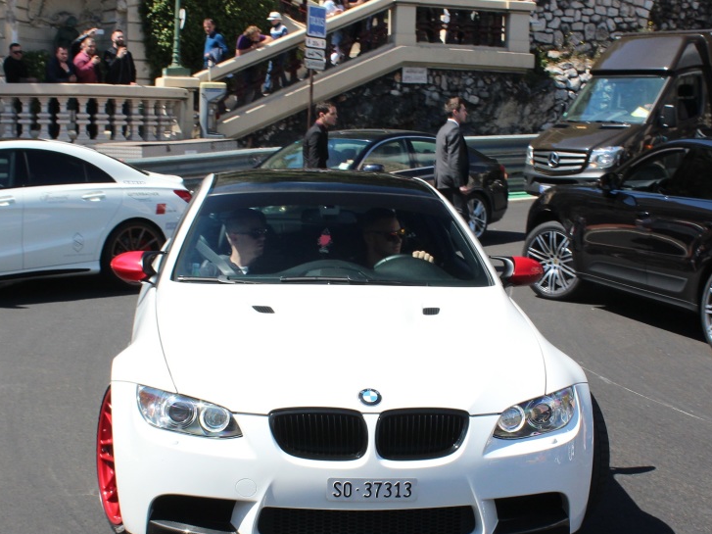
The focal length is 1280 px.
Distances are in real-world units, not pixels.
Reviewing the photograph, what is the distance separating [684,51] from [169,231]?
1004 centimetres

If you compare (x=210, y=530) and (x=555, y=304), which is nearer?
(x=210, y=530)

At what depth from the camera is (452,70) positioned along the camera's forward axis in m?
29.0

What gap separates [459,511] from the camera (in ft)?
15.7

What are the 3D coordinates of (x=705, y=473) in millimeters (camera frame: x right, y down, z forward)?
(1829, 1080, 6630)

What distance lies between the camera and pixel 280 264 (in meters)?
6.25

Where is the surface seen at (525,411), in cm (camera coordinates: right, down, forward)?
(65, 56, 491)

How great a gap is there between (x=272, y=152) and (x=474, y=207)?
11.3ft

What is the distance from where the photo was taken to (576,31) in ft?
105

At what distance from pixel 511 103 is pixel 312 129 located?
49.0ft

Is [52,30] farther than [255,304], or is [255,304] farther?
[52,30]

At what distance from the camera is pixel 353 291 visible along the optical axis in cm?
584

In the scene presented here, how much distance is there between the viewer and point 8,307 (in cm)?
1186

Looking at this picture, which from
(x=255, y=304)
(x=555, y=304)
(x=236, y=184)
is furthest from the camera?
(x=555, y=304)

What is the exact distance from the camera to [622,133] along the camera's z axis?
62.1 feet

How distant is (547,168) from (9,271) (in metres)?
9.51

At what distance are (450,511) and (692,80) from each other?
1617cm

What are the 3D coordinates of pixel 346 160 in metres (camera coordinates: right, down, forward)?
(-0.12, -1.35, 16.25)

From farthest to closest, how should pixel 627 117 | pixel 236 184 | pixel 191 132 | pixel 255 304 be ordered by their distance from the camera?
pixel 191 132, pixel 627 117, pixel 236 184, pixel 255 304

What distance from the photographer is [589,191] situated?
1194cm

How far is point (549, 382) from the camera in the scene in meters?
5.08

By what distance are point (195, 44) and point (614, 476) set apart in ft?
77.1

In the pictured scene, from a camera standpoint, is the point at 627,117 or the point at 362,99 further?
the point at 362,99
